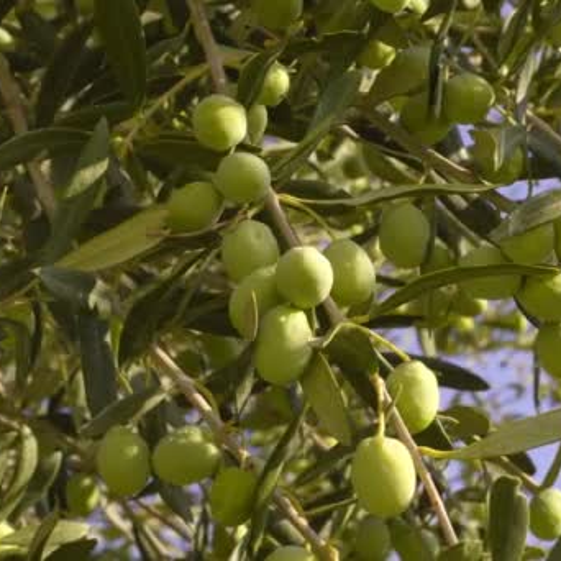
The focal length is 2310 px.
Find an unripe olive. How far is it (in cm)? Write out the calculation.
Pixel: (383, 476)
Edges: (376, 437), (389, 517)
Apparent size = √((389 - 376)² + (517 - 437)²) = 81 px
Real size ≈ 2.1 cm
Depth = focal length · real size / apparent size = 2310 · 2.1 / 81 = 59.9 cm
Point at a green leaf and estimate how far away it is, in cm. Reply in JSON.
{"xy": [545, 427], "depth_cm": 60.7}
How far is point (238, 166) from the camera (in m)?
0.632
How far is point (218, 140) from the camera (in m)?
0.647
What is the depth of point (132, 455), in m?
0.683
